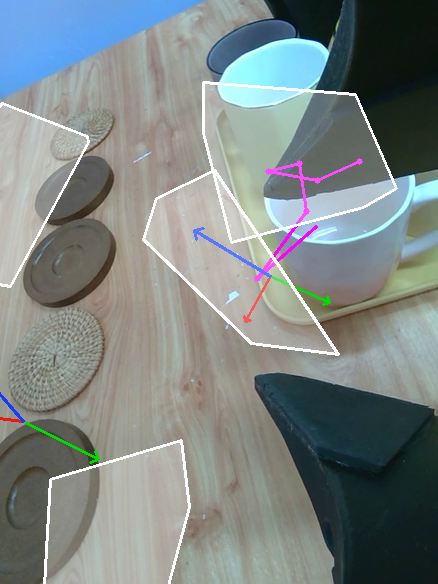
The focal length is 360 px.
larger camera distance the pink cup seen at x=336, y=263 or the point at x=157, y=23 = The point at x=157, y=23.
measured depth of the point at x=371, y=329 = 25.8 centimetres.
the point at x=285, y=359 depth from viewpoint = 26.6 centimetres.
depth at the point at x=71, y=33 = 68.2 centimetres.
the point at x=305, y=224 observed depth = 27.7 centimetres.
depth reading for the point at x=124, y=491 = 25.3 centimetres.
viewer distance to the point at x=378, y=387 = 23.7 centimetres.
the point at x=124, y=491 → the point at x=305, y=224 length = 23.9 centimetres.
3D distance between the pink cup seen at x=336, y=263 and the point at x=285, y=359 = 8.9 centimetres.
